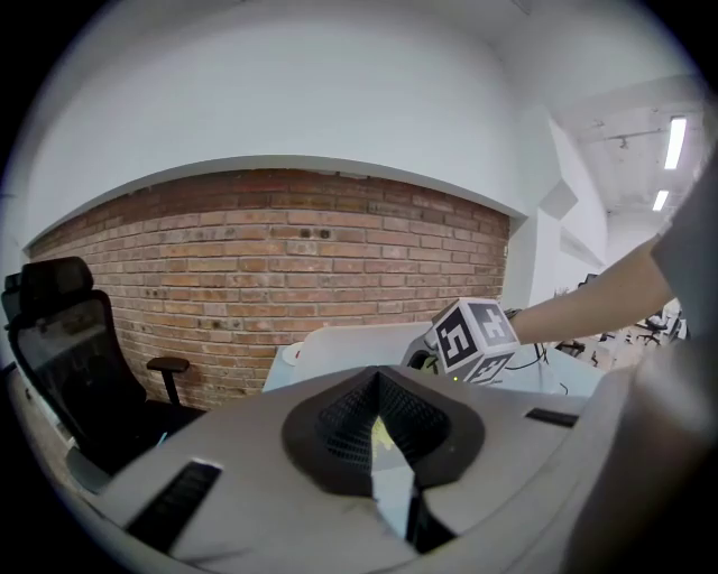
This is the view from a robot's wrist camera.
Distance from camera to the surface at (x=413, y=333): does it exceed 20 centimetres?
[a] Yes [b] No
[a] Yes
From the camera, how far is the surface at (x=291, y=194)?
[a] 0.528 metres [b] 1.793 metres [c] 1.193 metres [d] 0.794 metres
[a] 0.528 metres
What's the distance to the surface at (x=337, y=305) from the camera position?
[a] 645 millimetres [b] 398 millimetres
[a] 645 millimetres
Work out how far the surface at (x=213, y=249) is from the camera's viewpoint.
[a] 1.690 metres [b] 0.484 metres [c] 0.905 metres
[b] 0.484 metres
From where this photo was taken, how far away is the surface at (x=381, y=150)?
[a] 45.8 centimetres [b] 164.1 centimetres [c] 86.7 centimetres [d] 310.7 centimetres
[a] 45.8 centimetres
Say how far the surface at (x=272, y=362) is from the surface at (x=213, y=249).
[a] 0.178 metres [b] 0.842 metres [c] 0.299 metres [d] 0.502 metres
[d] 0.502 metres
